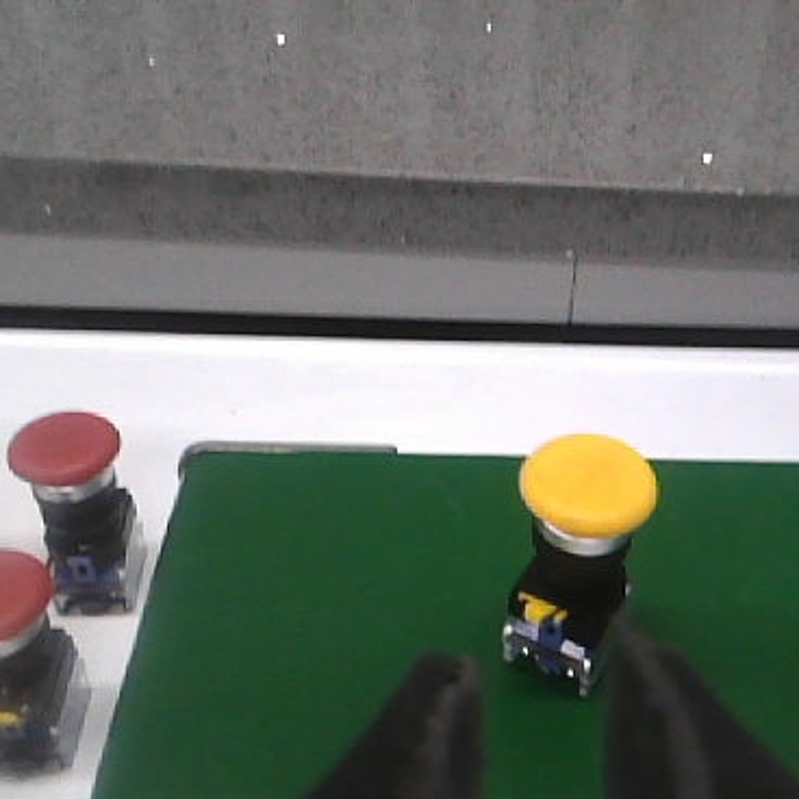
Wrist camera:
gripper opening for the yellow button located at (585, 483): 3.9 cm
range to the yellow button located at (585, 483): 30.1 cm
